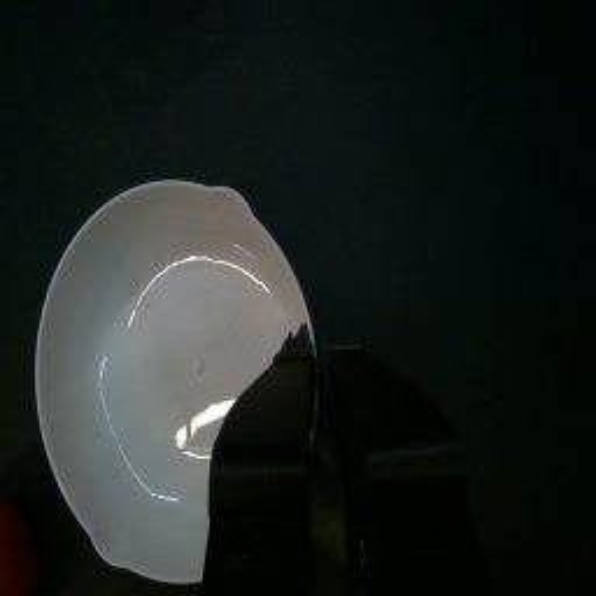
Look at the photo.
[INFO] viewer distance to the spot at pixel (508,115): 0.18m
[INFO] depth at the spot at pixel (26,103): 0.20m
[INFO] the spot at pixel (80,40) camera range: 0.20m
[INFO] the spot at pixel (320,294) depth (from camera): 0.18m
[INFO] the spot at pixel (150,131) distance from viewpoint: 0.20m
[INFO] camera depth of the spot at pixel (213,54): 0.19m
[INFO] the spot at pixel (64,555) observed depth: 0.19m
